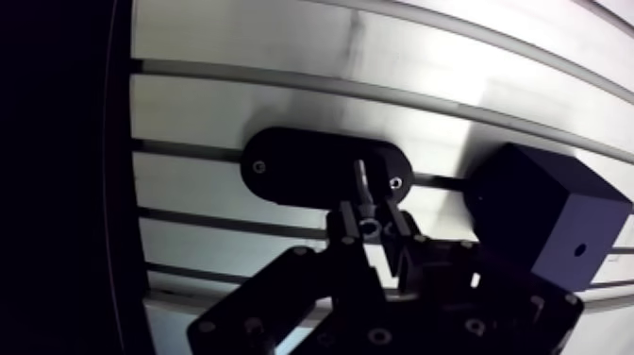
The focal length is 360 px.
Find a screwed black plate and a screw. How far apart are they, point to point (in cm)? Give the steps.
Screwed black plate: pixel (295, 161), depth ≈ 20.9 cm
Screw: pixel (258, 165), depth ≈ 20.8 cm
Gap across the image ≈ 2.1 cm
Depth gap = 20.9 - 20.8 = 0.1 cm
Total distance = √(gap across the image² + depth gap²) = √(2.1² + 0.1²) = 2.1 cm
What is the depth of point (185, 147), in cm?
21.7
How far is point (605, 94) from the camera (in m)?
0.198
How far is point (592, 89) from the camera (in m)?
0.196
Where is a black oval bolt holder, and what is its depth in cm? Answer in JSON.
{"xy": [342, 174], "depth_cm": 21.1}
